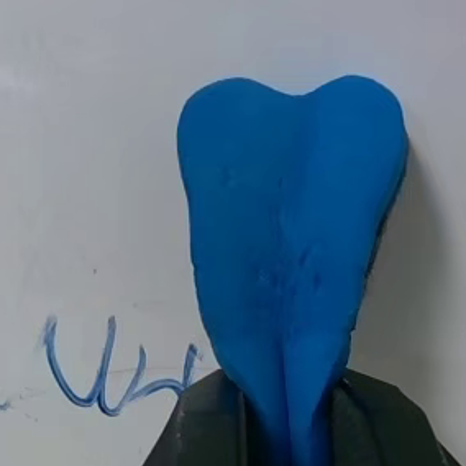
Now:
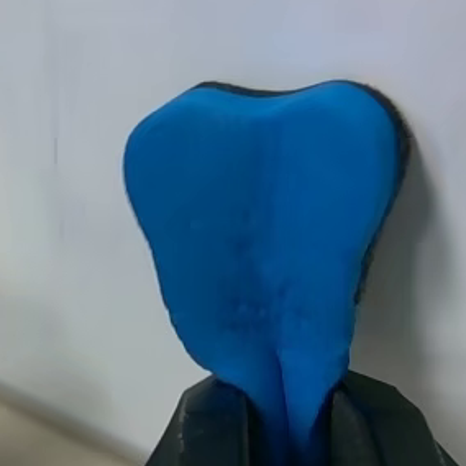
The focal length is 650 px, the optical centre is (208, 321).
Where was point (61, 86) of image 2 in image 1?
out of view
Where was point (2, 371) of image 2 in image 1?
out of view
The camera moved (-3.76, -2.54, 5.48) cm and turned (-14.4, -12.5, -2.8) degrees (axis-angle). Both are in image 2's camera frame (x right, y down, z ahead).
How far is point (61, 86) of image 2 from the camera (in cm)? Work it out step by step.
In image 1: out of view, so can't triangulate
Estimated depth: about 10.1 cm
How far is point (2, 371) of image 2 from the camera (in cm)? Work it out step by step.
In image 1: out of view, so can't triangulate
Estimated depth: about 18.2 cm
